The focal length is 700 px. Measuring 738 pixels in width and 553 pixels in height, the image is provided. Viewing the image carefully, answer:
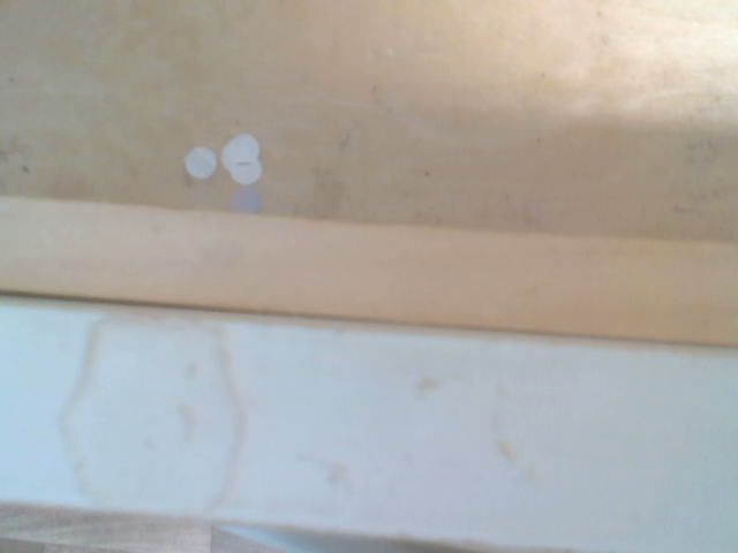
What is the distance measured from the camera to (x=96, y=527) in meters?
0.921
